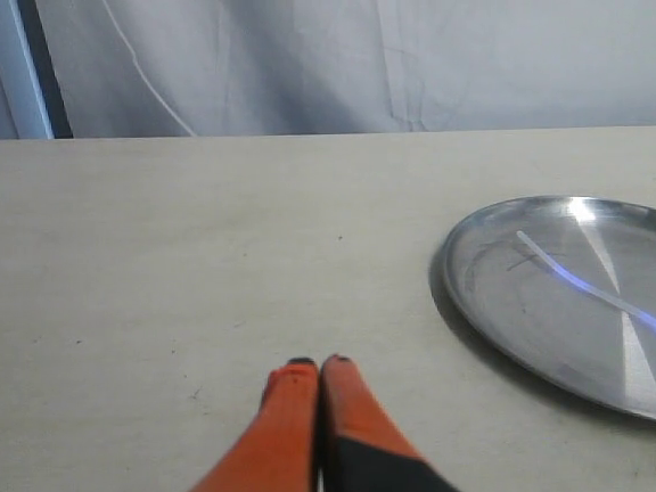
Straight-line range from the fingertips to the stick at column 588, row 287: 36.1 cm.
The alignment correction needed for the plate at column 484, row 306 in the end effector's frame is 12.0 cm to the right and 10.6 cm down.
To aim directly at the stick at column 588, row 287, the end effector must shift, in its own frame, down.
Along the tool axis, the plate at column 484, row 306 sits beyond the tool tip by 25.6 cm.
